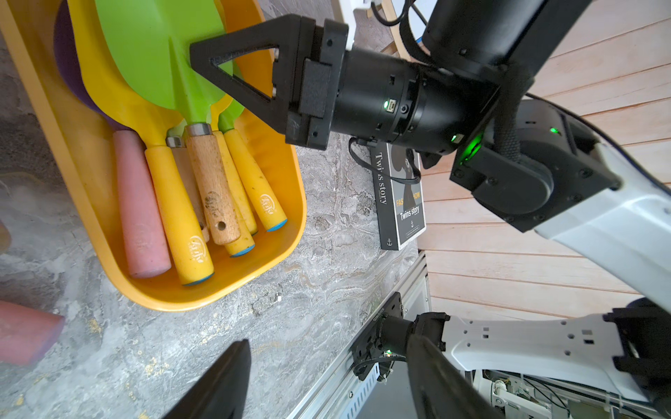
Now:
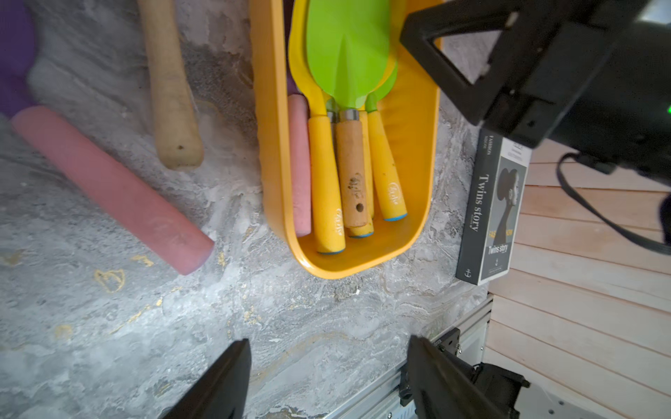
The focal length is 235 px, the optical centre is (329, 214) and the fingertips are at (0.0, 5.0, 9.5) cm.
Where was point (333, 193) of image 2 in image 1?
[183, 221]
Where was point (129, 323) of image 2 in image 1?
out of view
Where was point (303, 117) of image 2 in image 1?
[135, 152]
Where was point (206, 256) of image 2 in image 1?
[51, 336]
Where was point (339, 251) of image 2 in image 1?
[207, 277]
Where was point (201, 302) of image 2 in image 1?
[82, 379]
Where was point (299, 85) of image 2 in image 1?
[120, 119]
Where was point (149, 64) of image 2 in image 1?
out of view
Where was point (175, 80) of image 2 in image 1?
out of view
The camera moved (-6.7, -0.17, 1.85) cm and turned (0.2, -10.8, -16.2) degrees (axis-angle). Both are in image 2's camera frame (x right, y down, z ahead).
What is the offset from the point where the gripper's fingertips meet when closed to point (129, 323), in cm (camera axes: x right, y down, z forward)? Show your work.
Same point in image 1: out of view, so can't triangulate
Estimated depth ≈ 15.2 cm
Right of the camera ≈ -12.9 cm
Down from the camera ≈ 6.6 cm
Offset = (right, down, depth) - fingertips = (-12.9, 6.6, 15.2) - (0.0, 5.0, 9.5) = (-12.9, 1.6, 5.7) cm
Is that point where the fingertips would close? no
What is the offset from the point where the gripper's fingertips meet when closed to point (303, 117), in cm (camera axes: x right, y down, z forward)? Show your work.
Same point in image 1: (135, 152)
Lens distortion: small
Without the rotation = (135, 152) rotated by (-0.2, 10.8, 16.2) degrees = (221, 120)
Disparity in x = 221 - 303 = -82 px
Pixels from centre = 221 - 329 = -108 px
Depth = (focal length × move right - pixels from centre × move ahead) / disparity = (235 × (-6.7) - (-108) × 1.85) / (-82) = (-1574.5 - (-199.8)) / (-82) = -1374.7 / (-82) = 16.8 cm
Right of the camera ≈ -1.8 cm
Down from the camera ≈ -6.4 cm
Offset = (right, down, depth) - fingertips = (-1.8, -6.4, 16.8) - (0.0, 5.0, 9.5) = (-1.8, -11.4, 7.3) cm
Is that point where the fingertips would close? no
